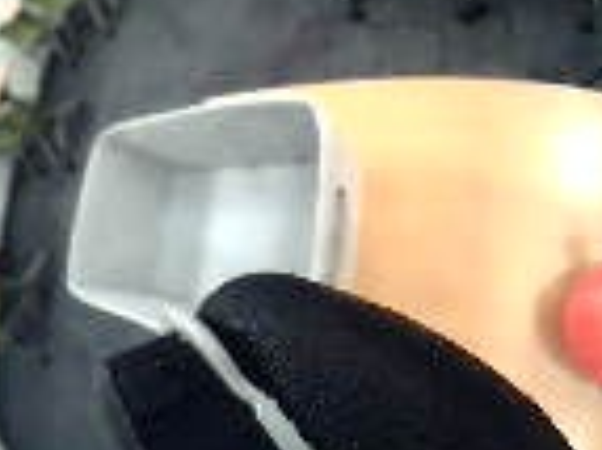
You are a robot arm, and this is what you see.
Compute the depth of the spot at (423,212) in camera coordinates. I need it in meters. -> Depth: 0.378m.
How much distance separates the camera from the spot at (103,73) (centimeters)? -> Roughly 176.9cm.
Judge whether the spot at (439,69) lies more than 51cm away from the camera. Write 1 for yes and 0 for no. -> 1
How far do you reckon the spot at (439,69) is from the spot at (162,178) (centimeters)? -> 108.4cm or so.
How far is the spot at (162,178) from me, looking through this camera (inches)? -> I'd say 19.1in.
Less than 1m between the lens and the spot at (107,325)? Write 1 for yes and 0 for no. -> 0
